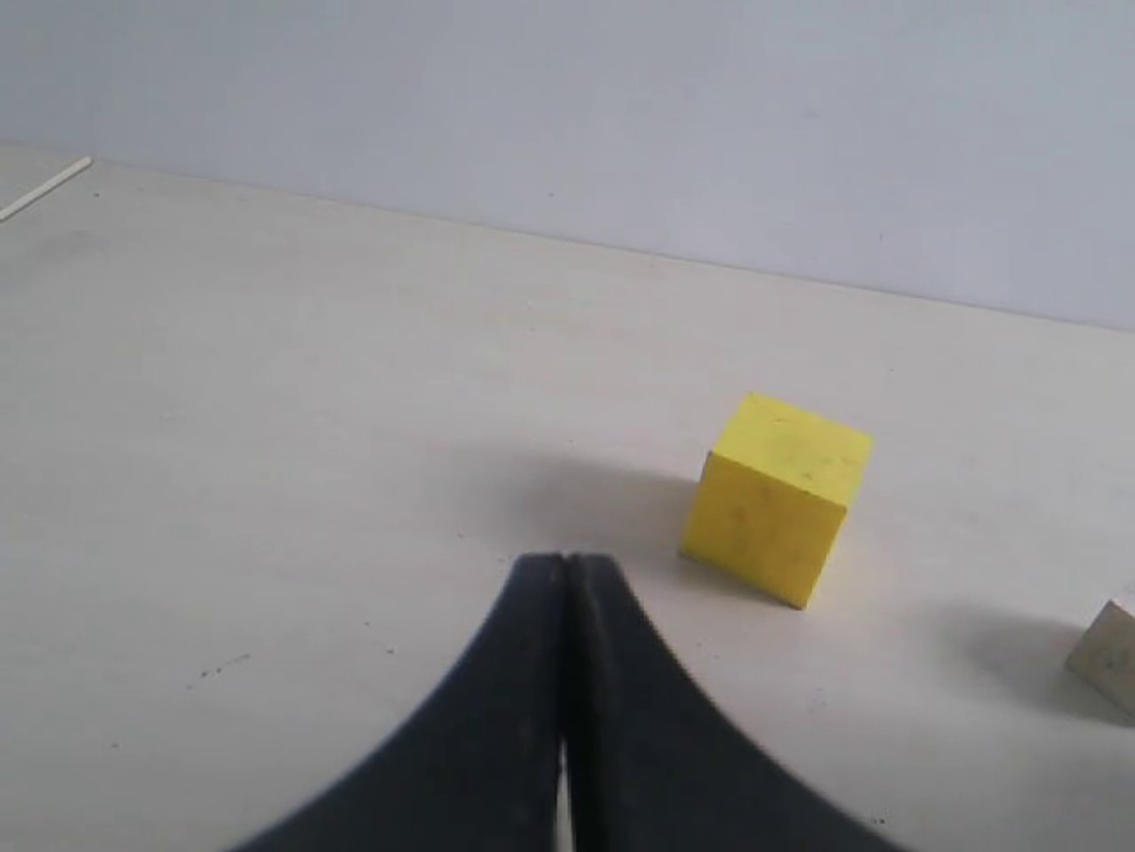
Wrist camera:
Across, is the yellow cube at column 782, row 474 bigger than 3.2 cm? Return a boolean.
true
